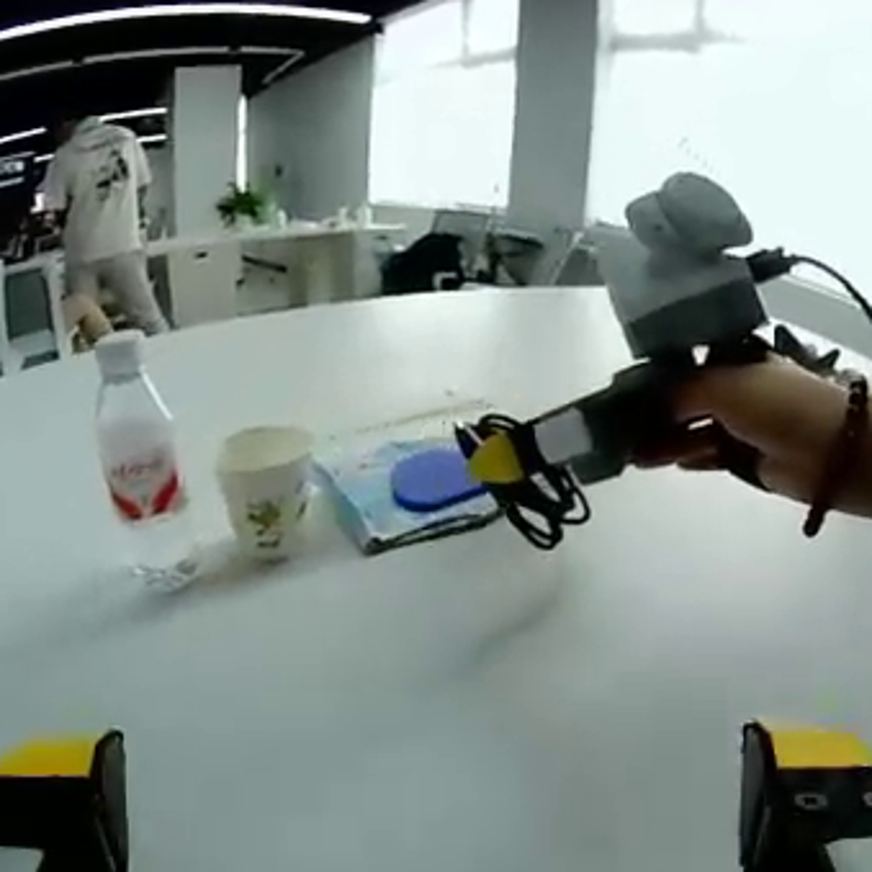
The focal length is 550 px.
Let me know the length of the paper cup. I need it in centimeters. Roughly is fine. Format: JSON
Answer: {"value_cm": 10}
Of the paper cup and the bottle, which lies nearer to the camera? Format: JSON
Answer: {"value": "bottle"}
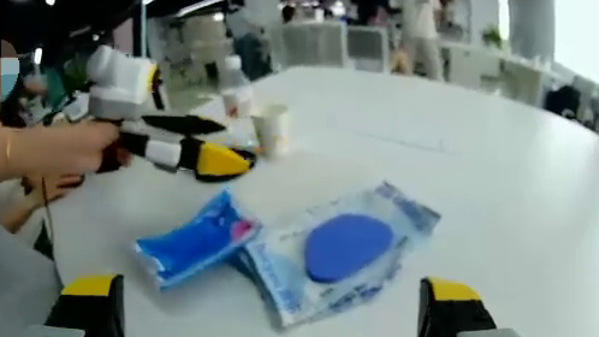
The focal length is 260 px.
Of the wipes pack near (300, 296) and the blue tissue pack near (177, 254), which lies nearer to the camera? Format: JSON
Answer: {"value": "wipes pack"}
